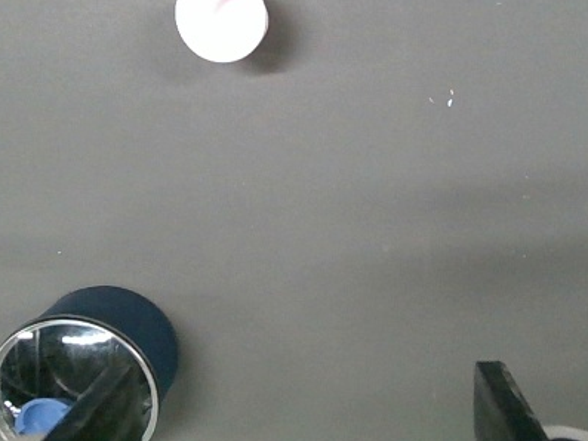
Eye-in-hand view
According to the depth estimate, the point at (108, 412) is 13.8 centimetres from the camera.
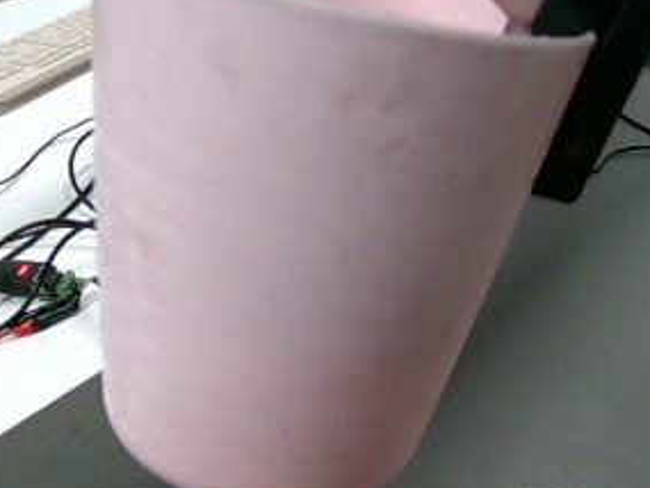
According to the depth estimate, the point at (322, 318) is 13.4 centimetres from the camera.
